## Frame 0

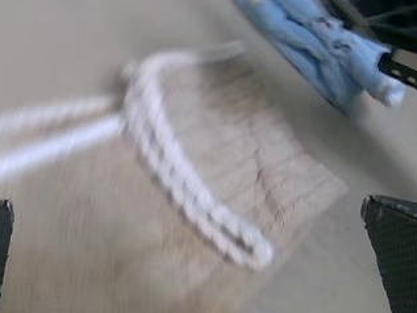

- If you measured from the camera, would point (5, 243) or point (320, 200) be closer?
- It looks like point (5, 243) is nearer.
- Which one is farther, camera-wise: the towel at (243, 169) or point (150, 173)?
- The towel at (243, 169), it's more distant.
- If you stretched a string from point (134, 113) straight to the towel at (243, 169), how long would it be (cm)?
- Around 7.3 centimeters.
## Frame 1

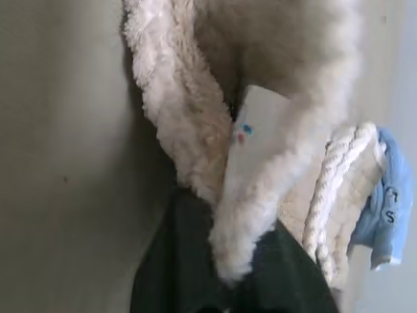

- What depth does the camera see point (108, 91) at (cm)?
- 8.1 centimeters.
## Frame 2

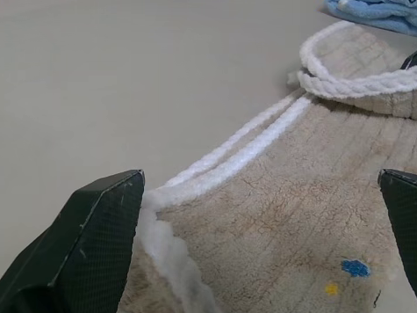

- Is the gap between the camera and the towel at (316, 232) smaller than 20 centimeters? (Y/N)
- Y
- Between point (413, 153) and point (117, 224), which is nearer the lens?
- Point (117, 224) sits closer.
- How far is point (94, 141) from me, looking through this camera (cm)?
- It's about 21.8 centimeters away.
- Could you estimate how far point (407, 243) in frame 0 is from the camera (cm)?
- Approximately 9.3 centimeters.
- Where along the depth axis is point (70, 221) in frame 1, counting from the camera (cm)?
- About 7.6 centimeters.
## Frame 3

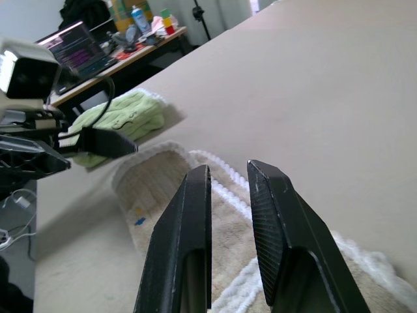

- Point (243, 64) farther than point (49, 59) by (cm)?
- Looks like 25.3 centimeters.
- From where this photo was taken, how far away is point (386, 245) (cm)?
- 15.5 centimeters.
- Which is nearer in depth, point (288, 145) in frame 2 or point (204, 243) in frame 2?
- Point (204, 243) in frame 2 is nearer.
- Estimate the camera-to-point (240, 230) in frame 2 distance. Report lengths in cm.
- I'd estimate 15.5 centimeters.
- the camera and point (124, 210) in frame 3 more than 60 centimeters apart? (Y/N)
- N
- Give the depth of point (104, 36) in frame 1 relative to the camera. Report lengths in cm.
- It's 7.9 centimeters away.
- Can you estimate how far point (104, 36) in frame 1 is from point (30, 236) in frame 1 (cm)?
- About 4.4 centimeters.
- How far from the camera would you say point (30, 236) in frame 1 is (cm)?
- The depth is 6.9 centimeters.
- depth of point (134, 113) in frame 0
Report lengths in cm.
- 25.5 centimeters.
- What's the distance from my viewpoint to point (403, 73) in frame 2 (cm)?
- Looks like 22.4 centimeters.
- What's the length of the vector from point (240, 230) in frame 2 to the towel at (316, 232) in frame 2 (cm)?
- Just about 3.4 centimeters.
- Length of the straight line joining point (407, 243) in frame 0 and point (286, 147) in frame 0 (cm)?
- That's roughly 24.6 centimeters.
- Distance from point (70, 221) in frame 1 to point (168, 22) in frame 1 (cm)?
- About 4.9 centimeters apart.
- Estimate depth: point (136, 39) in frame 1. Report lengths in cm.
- Estimated at 8.2 centimeters.
